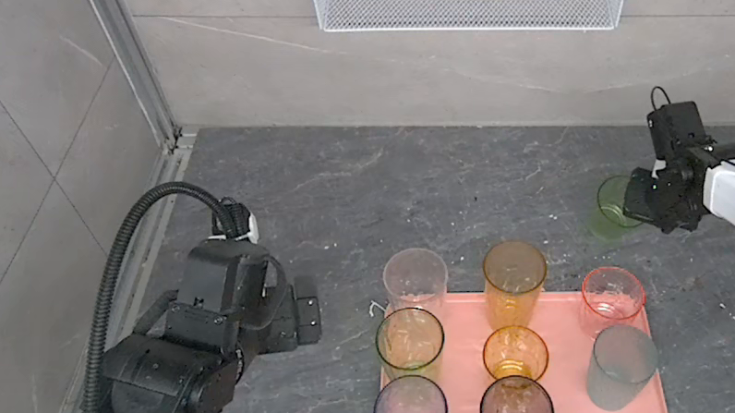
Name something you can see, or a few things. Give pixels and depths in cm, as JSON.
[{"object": "tall yellow glass", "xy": [512, 289], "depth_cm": 85.4}, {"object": "short yellow glass", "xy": [511, 349], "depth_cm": 91.0}]
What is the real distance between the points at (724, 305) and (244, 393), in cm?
70.2
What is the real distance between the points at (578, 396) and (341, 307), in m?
0.37
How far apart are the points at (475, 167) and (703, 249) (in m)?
0.40
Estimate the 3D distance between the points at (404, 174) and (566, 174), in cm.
28.2
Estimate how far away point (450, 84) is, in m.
1.20
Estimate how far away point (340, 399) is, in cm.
90.6
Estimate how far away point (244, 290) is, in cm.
54.1
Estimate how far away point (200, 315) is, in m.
0.52
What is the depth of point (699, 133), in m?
0.82
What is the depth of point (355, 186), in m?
1.16
